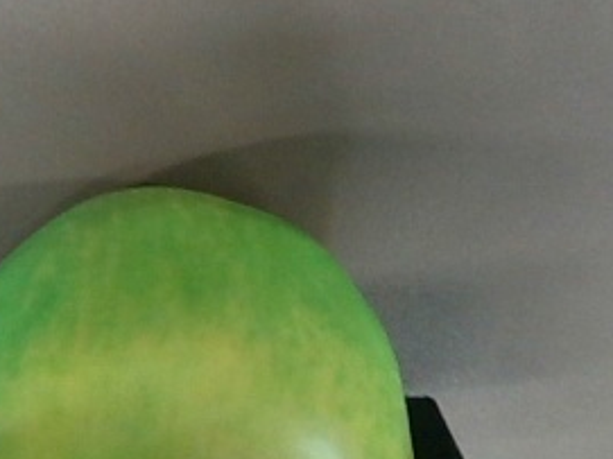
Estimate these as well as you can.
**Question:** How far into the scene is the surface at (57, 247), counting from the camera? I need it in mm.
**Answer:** 126 mm

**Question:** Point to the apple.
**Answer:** (154, 432)

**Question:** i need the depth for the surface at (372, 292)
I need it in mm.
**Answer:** 176 mm

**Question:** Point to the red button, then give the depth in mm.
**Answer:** not in frame

